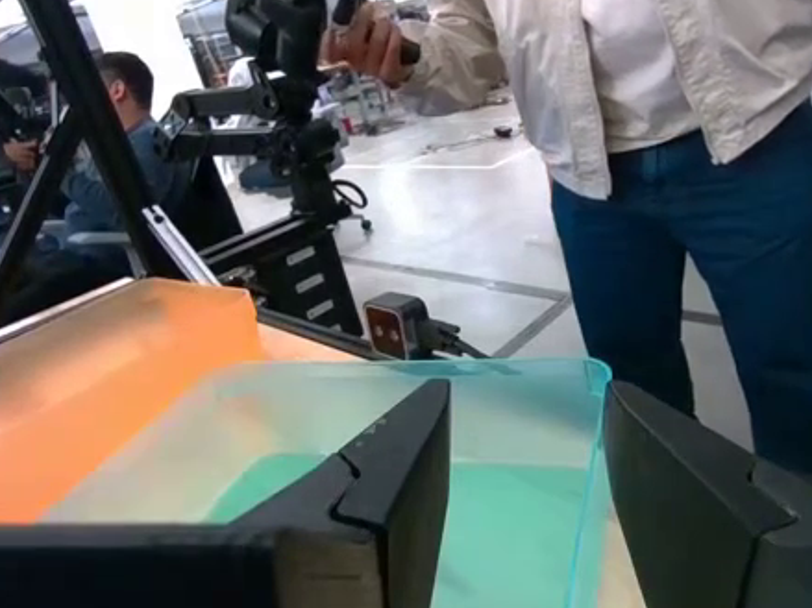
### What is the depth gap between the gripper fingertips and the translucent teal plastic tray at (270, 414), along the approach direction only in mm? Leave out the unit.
252

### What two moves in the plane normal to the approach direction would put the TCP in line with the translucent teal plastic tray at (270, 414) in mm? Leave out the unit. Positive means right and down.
[-152, 148]

